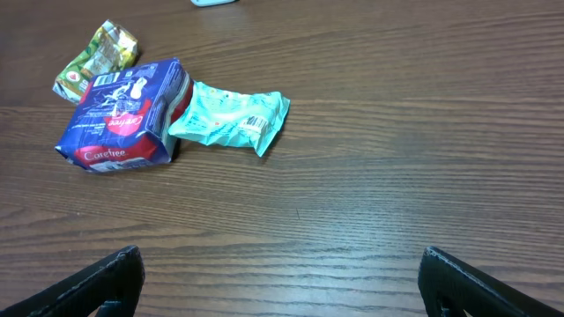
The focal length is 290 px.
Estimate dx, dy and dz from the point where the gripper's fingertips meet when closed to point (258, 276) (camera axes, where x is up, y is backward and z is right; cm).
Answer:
(-6.8, -15.3, -1.8)

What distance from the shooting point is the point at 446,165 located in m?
0.259

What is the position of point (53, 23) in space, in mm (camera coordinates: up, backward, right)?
(281, -594, -475)

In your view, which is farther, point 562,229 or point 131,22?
point 131,22

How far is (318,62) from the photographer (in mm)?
361

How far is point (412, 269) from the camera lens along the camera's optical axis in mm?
224

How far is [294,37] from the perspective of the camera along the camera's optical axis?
0.397 m

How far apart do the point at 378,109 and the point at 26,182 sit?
450 millimetres

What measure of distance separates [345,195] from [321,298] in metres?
0.091

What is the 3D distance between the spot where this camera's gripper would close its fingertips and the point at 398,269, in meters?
0.171

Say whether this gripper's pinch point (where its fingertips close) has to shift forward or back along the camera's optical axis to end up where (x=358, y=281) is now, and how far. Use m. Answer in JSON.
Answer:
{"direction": "forward", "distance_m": 0.133}

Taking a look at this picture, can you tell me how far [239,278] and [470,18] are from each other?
1.295 feet

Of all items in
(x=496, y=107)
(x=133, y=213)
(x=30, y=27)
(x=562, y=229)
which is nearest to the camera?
(x=562, y=229)

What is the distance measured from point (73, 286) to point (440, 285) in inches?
3.79

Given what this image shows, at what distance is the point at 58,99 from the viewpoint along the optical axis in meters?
0.451

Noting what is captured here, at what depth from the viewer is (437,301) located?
0.273 ft

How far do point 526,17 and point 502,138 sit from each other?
0.578ft

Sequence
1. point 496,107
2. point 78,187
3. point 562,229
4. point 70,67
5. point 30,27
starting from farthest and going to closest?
1. point 30,27
2. point 70,67
3. point 78,187
4. point 496,107
5. point 562,229

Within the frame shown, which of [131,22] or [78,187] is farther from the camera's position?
[131,22]

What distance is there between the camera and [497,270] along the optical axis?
0.691 feet

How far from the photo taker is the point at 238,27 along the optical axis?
1.443 feet

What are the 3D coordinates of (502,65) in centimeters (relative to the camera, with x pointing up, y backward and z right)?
(9.7, -29.9, 23.6)

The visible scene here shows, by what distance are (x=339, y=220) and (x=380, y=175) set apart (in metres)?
0.058

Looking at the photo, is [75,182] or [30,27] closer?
[75,182]

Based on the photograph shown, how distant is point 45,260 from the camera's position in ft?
0.999

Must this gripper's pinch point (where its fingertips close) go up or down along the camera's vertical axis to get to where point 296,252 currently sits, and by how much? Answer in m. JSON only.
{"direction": "down", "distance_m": 0.048}

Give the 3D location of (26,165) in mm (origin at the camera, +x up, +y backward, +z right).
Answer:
(-12, -388, -346)
